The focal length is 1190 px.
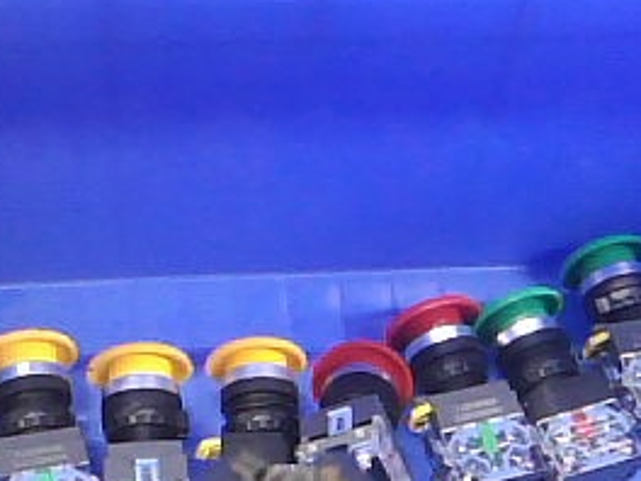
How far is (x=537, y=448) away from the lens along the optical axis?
1.412 feet

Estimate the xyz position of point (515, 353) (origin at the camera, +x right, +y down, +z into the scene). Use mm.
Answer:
(74, 43, 453)

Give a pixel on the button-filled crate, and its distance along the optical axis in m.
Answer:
[275,54], 0.401 m

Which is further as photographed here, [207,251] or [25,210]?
[207,251]

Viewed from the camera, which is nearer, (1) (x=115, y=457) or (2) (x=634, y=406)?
(1) (x=115, y=457)

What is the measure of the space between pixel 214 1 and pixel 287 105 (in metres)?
0.053

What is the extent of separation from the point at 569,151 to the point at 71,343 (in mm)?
201

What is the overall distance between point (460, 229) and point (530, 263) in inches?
1.64

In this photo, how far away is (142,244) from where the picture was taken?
465 millimetres

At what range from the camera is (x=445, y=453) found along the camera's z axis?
42.5 cm

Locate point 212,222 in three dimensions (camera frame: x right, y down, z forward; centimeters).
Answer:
(-4.2, -0.7, 46.1)

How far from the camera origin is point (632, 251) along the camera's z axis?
486 mm

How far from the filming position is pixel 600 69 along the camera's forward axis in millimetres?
428

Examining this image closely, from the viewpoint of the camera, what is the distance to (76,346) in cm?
43.1

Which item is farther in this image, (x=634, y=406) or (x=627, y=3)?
(x=634, y=406)

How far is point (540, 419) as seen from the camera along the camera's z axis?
434 millimetres

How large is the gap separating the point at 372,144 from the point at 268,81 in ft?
0.171

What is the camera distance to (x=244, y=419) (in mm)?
422
